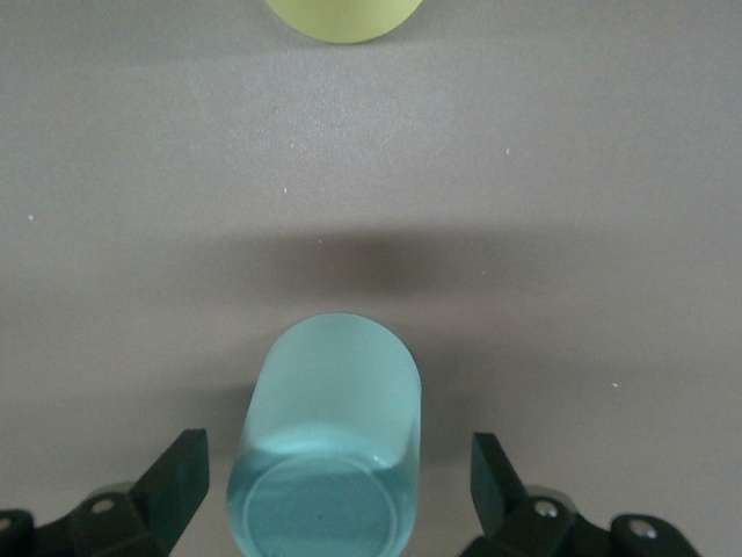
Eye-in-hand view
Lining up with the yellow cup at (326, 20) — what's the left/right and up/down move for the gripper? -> Shift it 0.6 centimetres to the left and 15.2 centimetres up.
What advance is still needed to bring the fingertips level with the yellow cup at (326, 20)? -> Still 1.4 centimetres.
